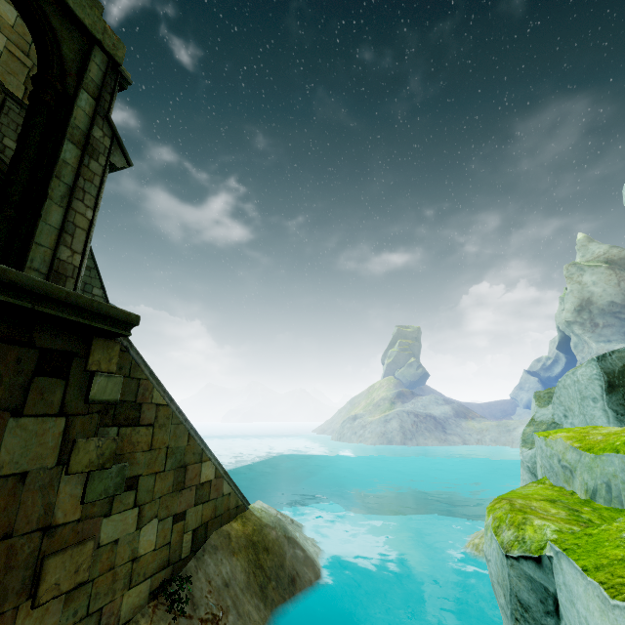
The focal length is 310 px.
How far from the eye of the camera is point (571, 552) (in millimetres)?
2648

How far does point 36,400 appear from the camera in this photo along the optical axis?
145 inches

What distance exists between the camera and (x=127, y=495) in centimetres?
468

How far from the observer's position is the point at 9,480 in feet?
11.0

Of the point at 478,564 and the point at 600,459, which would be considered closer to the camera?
the point at 600,459

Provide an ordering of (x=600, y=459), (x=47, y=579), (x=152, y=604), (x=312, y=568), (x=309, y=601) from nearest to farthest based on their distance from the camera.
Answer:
1. (x=47, y=579)
2. (x=600, y=459)
3. (x=152, y=604)
4. (x=309, y=601)
5. (x=312, y=568)

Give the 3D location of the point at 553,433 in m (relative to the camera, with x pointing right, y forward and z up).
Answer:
(4.57, 5.93, -2.29)

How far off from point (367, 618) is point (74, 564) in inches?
241

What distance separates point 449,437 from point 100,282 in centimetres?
4300

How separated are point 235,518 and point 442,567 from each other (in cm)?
596

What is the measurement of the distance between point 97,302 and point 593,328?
199 ft

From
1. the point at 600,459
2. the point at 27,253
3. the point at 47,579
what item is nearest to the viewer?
the point at 47,579

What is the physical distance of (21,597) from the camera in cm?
336

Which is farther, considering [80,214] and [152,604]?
[80,214]

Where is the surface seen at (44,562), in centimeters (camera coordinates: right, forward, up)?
(-306, 357, -286)

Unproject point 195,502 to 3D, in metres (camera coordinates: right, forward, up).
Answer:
(-2.27, 6.07, -3.69)

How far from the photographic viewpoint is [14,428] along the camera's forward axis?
11.3ft

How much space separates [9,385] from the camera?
11.3 ft

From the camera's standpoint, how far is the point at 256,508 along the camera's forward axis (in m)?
8.06

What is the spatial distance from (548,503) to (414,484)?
108ft

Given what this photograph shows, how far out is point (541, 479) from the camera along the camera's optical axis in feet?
18.9

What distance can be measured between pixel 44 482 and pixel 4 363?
148 centimetres

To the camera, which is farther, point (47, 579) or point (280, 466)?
point (280, 466)
